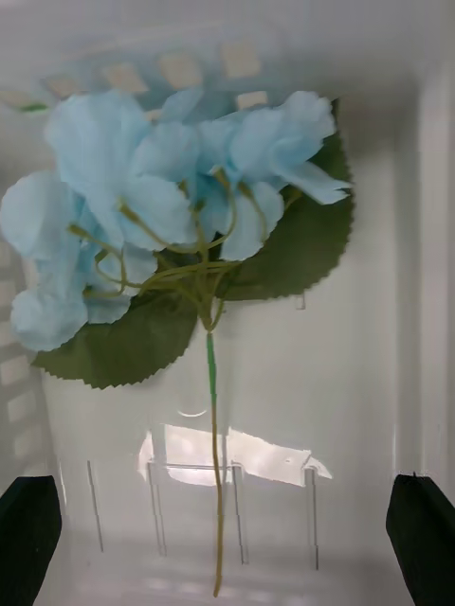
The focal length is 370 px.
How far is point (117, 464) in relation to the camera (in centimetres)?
26.1

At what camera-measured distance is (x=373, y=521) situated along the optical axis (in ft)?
0.748

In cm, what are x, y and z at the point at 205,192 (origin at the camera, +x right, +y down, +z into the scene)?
(-0.9, -4.7, 15.9)

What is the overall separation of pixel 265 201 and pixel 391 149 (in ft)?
0.280

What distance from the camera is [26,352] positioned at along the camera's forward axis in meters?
0.248

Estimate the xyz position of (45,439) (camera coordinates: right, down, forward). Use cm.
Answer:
(-12.7, 9.7, 26.1)

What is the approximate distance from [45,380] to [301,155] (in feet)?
0.730

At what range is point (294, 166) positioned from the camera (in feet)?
0.508

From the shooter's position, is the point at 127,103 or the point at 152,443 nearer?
the point at 127,103

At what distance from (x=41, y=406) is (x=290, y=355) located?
17.6cm

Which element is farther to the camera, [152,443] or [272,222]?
[152,443]

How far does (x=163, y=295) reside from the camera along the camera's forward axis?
0.740ft

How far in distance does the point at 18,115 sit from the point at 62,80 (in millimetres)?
38

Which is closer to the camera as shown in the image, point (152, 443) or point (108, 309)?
point (108, 309)

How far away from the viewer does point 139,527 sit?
265mm

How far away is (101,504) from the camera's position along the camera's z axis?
268 mm

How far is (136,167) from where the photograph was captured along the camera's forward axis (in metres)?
0.146

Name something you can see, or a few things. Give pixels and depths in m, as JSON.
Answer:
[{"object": "blue flower", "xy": [161, 218], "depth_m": 0.153}]
